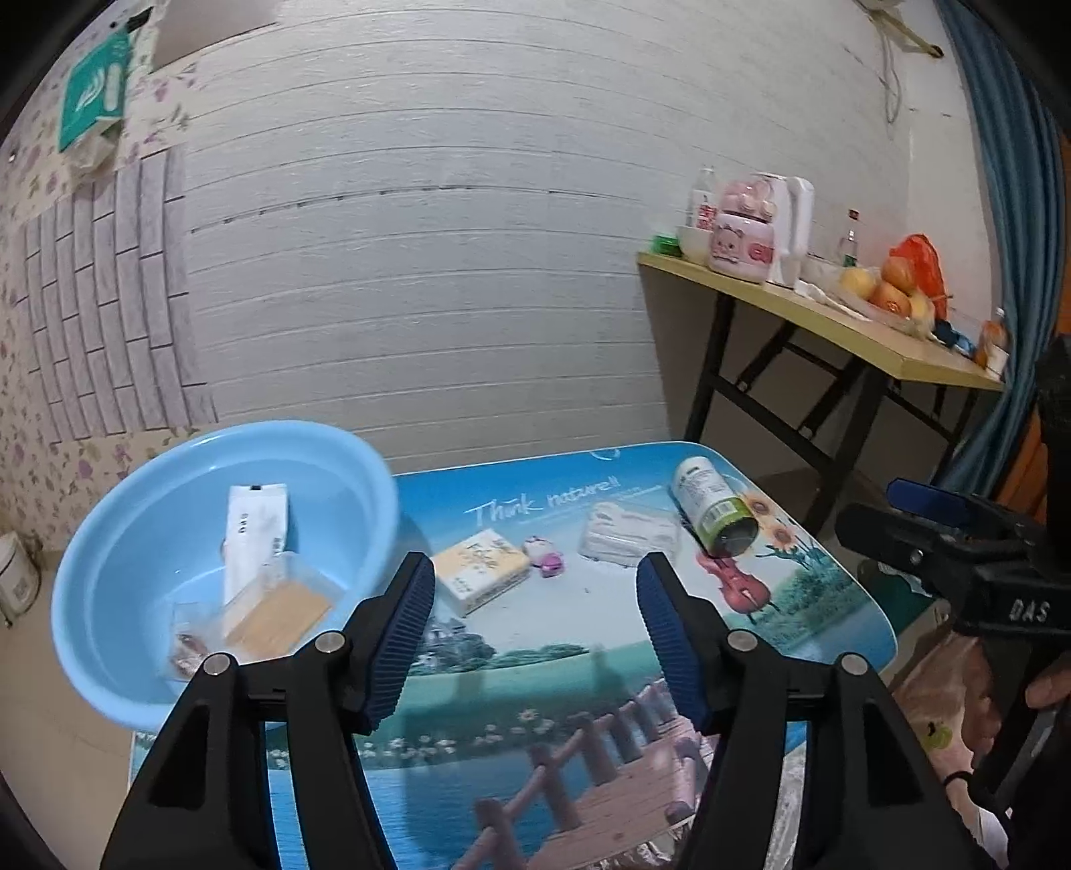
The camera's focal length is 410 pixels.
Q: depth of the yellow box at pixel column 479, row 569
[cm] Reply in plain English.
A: The estimated depth of the yellow box at pixel column 479, row 569 from the camera is 27 centimeters.
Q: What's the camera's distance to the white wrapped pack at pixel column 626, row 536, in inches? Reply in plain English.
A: The camera is separated from the white wrapped pack at pixel column 626, row 536 by 12 inches.
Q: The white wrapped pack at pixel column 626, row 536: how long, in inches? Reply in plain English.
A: Judging from the image, the white wrapped pack at pixel column 626, row 536 is about 3 inches long.
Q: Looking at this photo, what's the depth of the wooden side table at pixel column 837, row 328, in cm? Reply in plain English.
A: From the viewpoint of this photo, the wooden side table at pixel column 837, row 328 is 36 centimeters away.
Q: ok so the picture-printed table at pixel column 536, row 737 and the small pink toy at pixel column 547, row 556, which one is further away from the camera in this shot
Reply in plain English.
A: From the camera's viewpoint, the farther of the picture-printed table at pixel column 536, row 737 and the small pink toy at pixel column 547, row 556 is the small pink toy.
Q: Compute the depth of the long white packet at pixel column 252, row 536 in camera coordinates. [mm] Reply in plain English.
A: The camera sees the long white packet at pixel column 252, row 536 at a depth of 251 millimeters.
